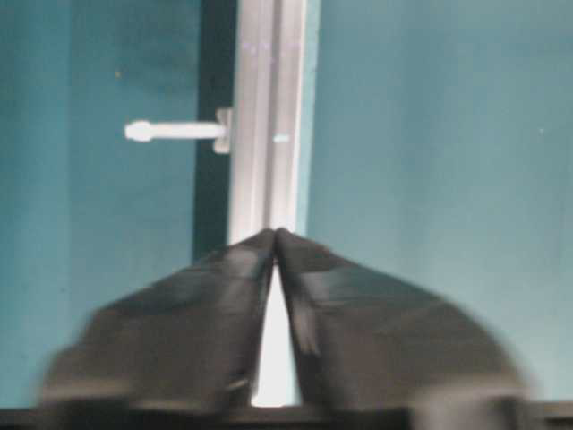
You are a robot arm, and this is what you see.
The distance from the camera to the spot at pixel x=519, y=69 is 0.307 metres.
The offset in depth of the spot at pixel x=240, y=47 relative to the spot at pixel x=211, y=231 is -0.060 metres.
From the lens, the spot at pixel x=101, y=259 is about 0.312 metres away.
